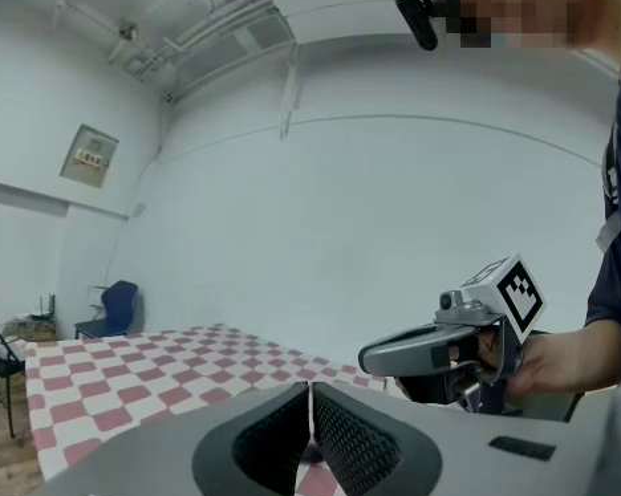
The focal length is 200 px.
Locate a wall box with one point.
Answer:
(94, 155)

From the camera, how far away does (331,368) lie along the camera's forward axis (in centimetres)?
74.7

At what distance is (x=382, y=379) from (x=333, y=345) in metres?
0.28

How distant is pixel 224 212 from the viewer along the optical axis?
122.9 centimetres

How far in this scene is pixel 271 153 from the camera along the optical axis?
1.19 meters

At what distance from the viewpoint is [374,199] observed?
0.94 metres

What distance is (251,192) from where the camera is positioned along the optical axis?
3.884 ft

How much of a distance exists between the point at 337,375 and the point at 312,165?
1.04 metres

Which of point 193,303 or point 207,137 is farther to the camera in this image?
point 207,137

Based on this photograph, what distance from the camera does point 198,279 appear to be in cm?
121.8

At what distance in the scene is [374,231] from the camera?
916 mm

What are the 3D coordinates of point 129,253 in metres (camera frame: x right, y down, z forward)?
(-1.782, -0.007, 1.585)

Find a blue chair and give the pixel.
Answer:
(117,307)

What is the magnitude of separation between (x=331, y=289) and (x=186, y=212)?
3.968 ft

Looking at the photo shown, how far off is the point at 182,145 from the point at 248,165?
92.5 cm

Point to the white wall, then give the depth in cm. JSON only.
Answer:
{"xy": [350, 208], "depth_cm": 97.2}

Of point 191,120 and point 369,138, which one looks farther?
point 191,120

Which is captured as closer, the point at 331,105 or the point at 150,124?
the point at 331,105

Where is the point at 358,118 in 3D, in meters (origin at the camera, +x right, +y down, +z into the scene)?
(0.271, -0.743, 1.057)

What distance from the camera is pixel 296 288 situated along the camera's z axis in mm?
983
